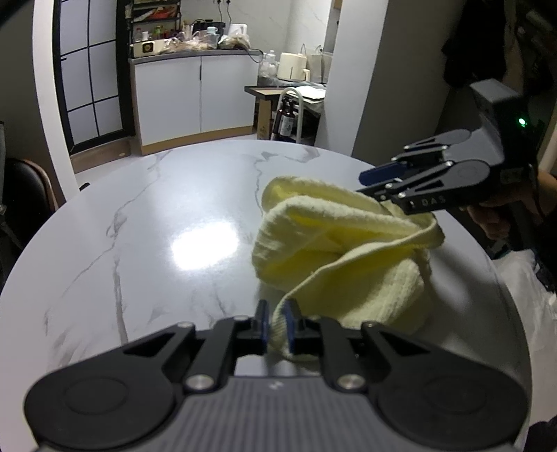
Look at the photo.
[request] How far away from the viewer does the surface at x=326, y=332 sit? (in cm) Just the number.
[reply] 8.9
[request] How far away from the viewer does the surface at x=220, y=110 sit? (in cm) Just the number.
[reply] 183.1
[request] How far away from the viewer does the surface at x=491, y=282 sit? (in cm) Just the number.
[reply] 23.3
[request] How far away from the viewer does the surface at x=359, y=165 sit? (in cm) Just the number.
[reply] 38.6
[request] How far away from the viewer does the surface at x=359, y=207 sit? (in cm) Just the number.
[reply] 20.8
